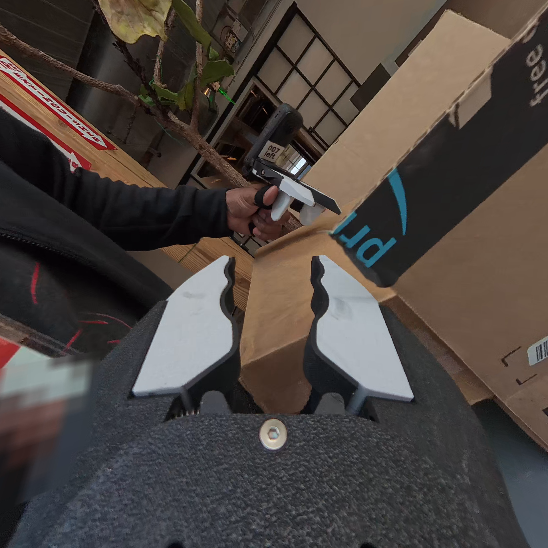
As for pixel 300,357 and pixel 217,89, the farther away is pixel 217,89.
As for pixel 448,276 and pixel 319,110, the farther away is pixel 319,110.
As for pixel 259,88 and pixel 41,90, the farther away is pixel 259,88.
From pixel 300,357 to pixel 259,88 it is 15 feet.
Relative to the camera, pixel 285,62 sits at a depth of 11 feet.
